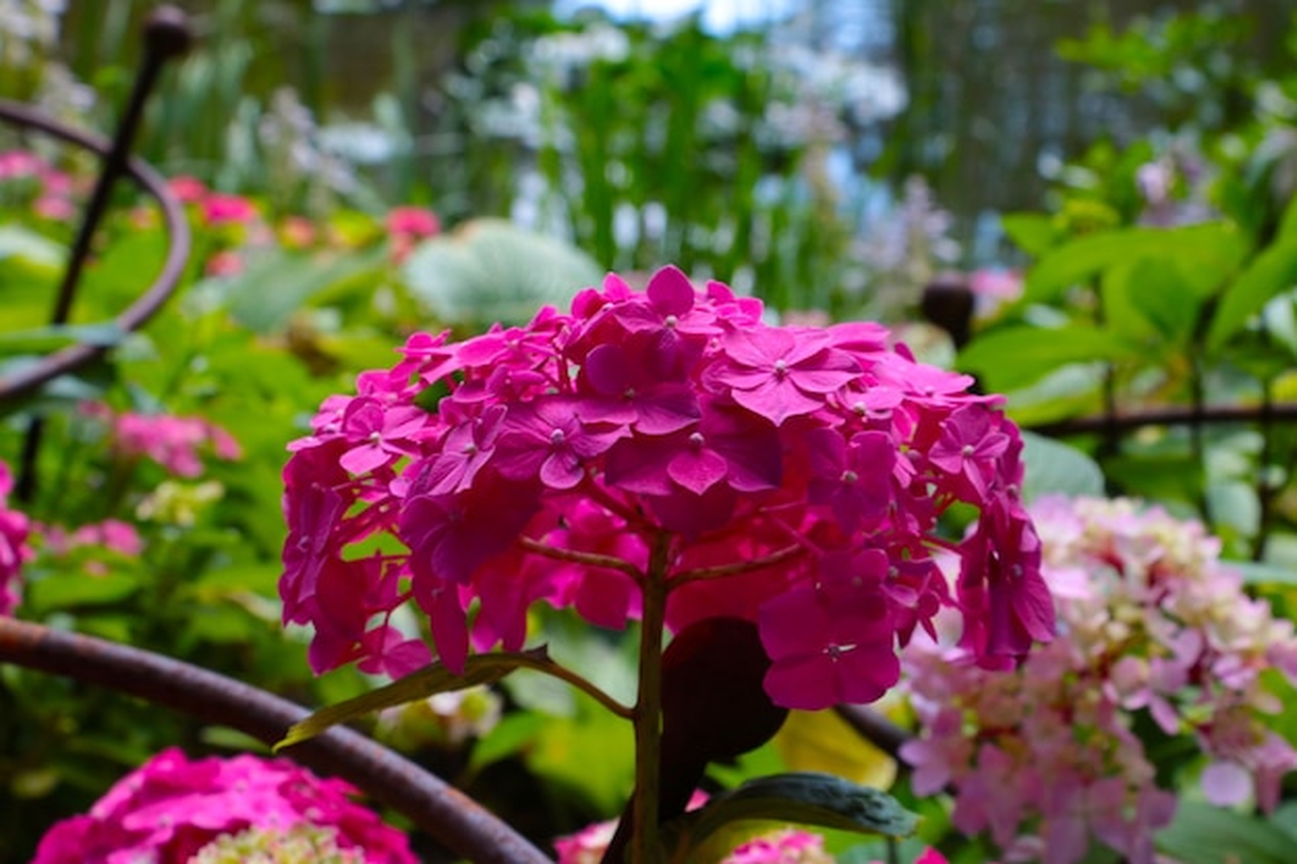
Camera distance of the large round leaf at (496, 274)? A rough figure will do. 159 cm
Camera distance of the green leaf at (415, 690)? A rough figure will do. 41 cm
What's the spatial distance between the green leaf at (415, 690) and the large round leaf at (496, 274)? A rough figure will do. 119 cm
